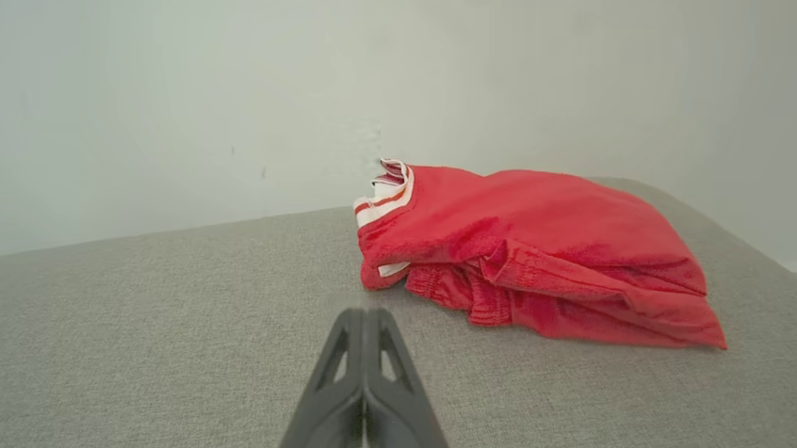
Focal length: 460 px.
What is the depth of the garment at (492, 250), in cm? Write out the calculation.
True size ≈ 19.8 cm
Endpoints: (358, 239), (701, 268)
Size in pixels = √((701 - 358)² + (268 - 239)²) = 344 px
Depth = focal length × true size / size in pixels = 460 × 19.8 / 344 = 26.5 cm
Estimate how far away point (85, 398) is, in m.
0.255
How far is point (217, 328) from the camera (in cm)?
29.3
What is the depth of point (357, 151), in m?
0.583
